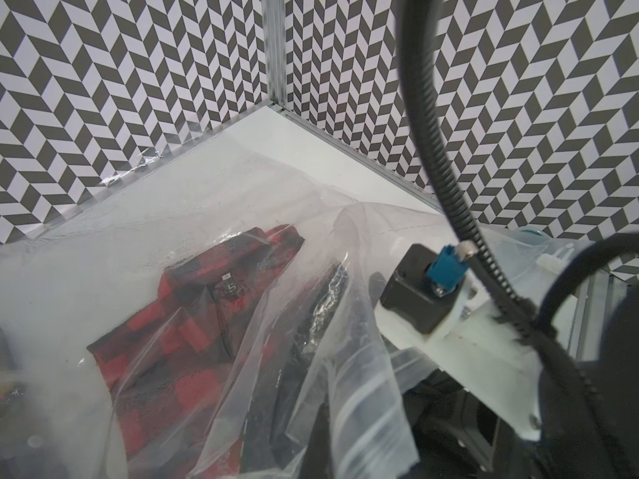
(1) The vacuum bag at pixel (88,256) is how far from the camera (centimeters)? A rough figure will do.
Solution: Roughly 37 centimeters from the viewpoint.
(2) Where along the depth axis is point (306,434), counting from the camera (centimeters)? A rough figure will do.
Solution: Maybe 21 centimeters.
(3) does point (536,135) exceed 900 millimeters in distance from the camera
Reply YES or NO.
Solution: NO
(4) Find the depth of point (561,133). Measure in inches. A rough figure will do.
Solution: The depth is 16 inches.
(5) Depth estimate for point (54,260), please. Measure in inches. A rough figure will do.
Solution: 14 inches.
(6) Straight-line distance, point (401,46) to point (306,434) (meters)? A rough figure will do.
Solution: They're about 0.24 meters apart.
